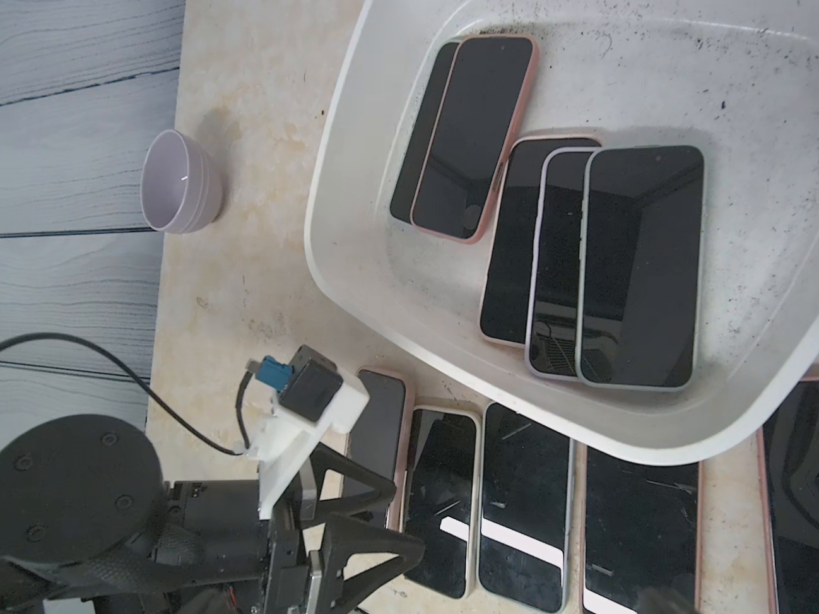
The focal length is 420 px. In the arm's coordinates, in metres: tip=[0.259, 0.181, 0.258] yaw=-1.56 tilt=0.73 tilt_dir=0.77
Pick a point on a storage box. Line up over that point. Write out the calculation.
Storage box: at (658, 442)
Spot straight below the gripper: (620, 442)
Error right in the image: about 0.028 m
Error up in the image: about 0.010 m
Image right, in the arm's axes = (cos(yaw), sin(yaw)) = (cos(-1.56), sin(-1.56)) = (0.011, -1.000)
Image up, in the arm's axes = (-sin(yaw), cos(yaw)) = (1.000, 0.011)
Move = error right * image right + error up * image up = 0.028 * (0.011, -1.000) + 0.010 * (1.000, 0.011) = (0.010, -0.028) m
Target = tip + move = (0.259, 0.181) + (0.010, -0.028) = (0.269, 0.153) m
Length of the move = sqrt(0.010^2 + (-0.028)^2) = 0.030 m
Lined up to begin with (within 0.02 m)? 0.030 >= 0.02, so no
